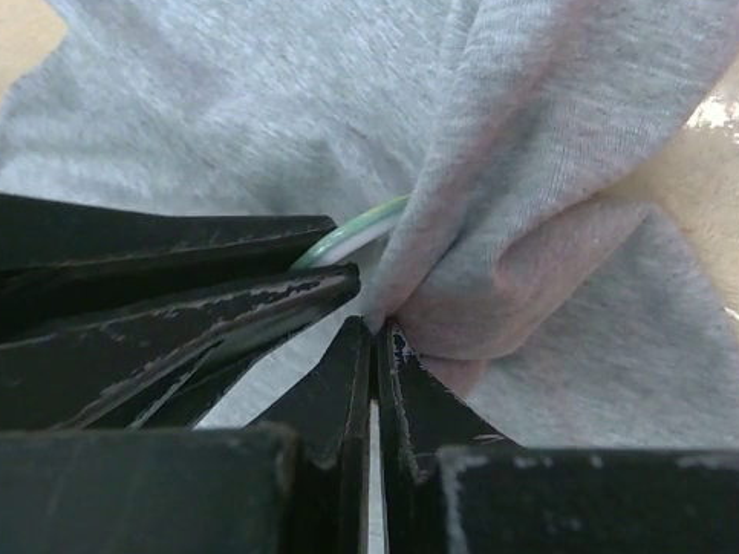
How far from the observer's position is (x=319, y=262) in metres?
0.128

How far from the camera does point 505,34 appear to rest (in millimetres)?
109

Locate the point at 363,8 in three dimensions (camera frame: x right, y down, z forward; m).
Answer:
(-0.002, -0.089, 0.195)

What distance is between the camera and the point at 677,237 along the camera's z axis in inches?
6.75

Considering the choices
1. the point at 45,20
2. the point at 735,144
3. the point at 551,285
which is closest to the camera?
the point at 551,285

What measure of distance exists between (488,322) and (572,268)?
0.024 metres

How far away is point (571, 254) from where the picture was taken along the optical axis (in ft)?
0.460

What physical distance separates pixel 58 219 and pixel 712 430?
181mm

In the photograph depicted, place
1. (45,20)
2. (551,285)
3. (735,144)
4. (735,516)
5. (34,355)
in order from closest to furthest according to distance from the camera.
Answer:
(735,516) < (34,355) < (551,285) < (735,144) < (45,20)

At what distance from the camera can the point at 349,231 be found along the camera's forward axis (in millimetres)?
128

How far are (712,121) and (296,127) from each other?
0.415 feet

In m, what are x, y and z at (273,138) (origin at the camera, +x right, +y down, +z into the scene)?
(-0.032, -0.046, 0.200)

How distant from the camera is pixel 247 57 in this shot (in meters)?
0.216

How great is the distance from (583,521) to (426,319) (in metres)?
0.109

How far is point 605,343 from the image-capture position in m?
0.186

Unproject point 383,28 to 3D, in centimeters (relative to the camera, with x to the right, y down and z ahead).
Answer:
(0.4, -8.1, 19.3)

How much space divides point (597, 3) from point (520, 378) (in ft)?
0.400

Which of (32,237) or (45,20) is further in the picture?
(45,20)

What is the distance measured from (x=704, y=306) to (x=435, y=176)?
0.105m

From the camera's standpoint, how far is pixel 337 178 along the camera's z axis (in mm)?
195

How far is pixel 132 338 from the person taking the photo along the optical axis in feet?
0.302

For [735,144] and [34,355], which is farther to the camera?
[735,144]

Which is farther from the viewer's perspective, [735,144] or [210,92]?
[210,92]
